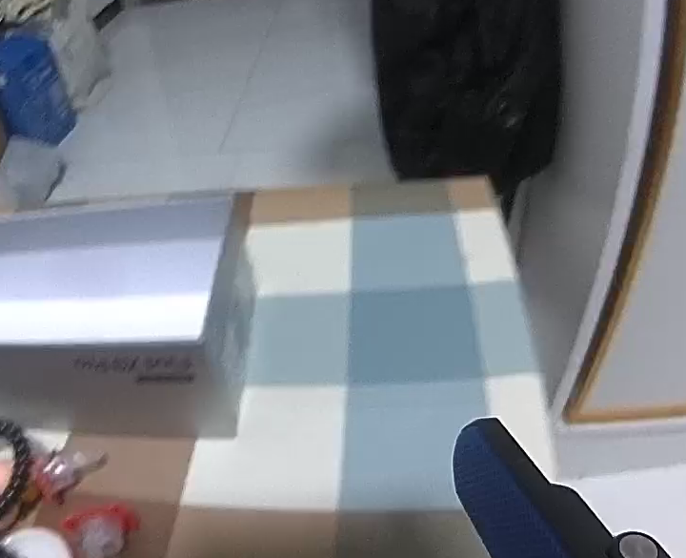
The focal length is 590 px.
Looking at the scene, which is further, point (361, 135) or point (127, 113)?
point (127, 113)

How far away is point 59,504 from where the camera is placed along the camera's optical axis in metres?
0.220

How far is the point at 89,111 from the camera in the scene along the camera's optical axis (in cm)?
152.8

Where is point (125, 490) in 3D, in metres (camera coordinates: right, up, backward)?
(-0.089, -0.092, -0.228)

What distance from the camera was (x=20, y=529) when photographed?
20.7 centimetres

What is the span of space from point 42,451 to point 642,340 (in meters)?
0.490

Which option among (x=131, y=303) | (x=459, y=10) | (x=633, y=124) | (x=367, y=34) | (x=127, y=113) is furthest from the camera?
(x=367, y=34)

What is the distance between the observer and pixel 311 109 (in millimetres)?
1415

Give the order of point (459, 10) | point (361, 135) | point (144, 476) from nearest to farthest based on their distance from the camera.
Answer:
1. point (144, 476)
2. point (459, 10)
3. point (361, 135)

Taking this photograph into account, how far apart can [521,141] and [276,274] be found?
292 millimetres

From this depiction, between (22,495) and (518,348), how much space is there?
0.759 ft

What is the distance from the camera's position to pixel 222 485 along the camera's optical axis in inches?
9.08

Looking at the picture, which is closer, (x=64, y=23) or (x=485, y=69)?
(x=485, y=69)

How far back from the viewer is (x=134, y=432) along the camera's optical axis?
0.246m

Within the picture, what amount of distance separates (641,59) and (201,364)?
1.039 ft

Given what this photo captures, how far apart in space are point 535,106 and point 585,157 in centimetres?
6.5

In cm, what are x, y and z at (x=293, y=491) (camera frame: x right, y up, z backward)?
(-1.7, -8.6, -22.7)

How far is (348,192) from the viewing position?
1.252 feet

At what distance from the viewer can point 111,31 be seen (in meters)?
2.108

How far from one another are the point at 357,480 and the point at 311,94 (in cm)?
136.7

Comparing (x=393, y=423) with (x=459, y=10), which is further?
(x=459, y=10)

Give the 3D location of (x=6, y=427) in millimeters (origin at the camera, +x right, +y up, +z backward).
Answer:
(-145, -68, -223)

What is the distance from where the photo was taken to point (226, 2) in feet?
7.316
